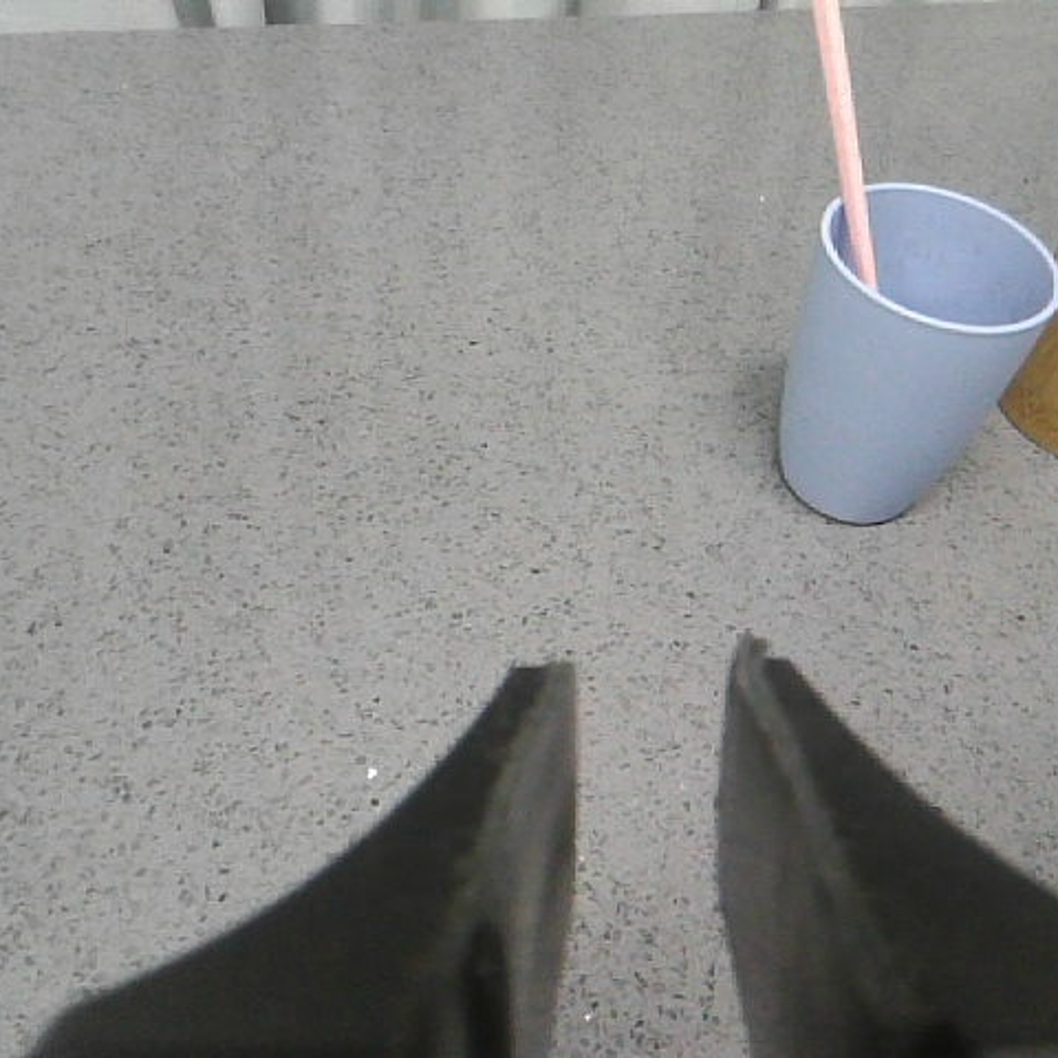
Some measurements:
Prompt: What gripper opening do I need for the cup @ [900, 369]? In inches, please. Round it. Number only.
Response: 3

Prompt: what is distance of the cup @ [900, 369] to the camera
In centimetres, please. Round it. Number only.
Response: 33

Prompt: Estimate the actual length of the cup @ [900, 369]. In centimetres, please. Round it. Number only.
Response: 12

